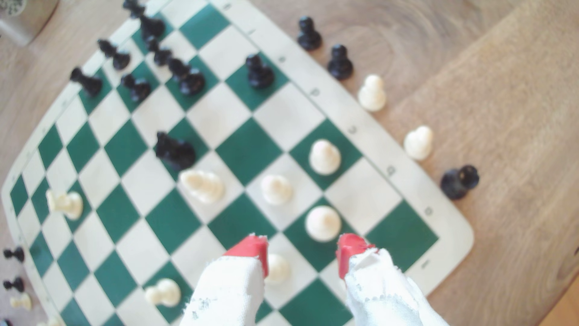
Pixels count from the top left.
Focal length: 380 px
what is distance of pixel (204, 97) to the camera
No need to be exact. It's roughly 10 in from the lens.
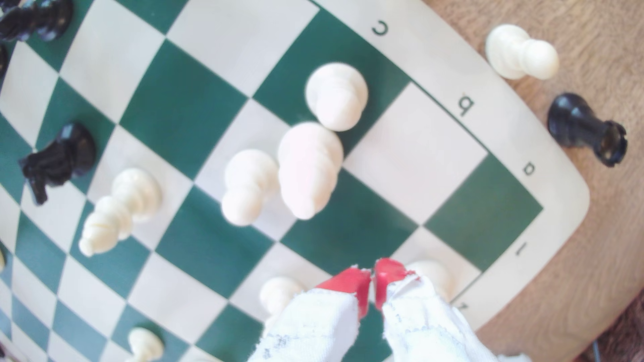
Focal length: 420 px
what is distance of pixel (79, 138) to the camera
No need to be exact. It's roughly 5 in from the lens.
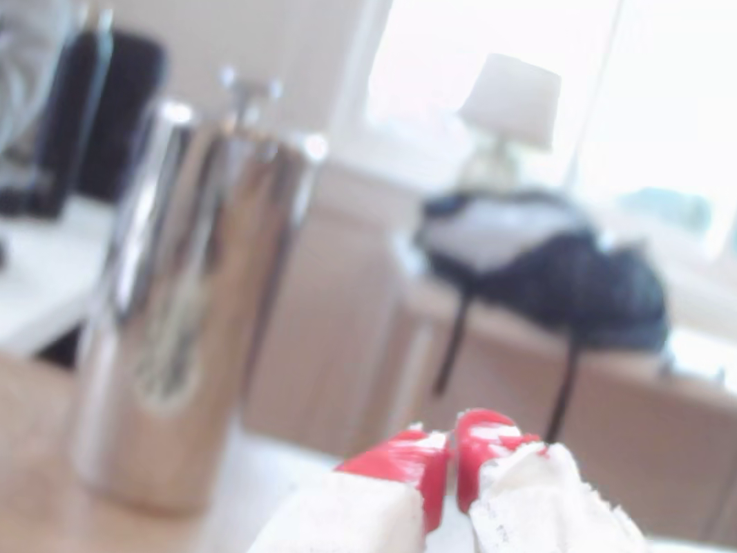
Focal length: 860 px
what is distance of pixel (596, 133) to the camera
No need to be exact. It's roughly 68 in from the lens.
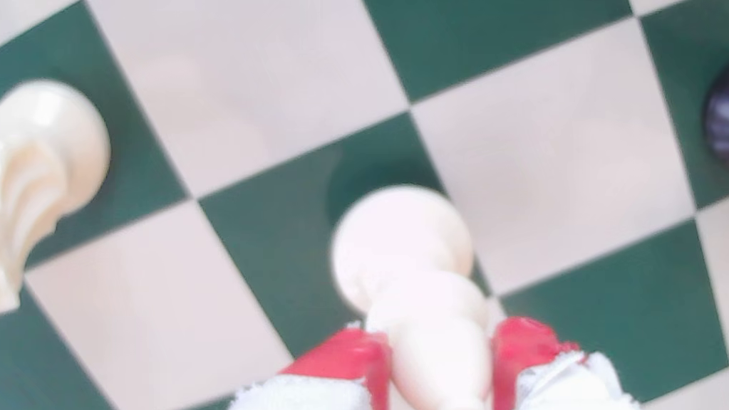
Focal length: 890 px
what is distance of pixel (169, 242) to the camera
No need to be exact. It's roughly 6 in from the lens.
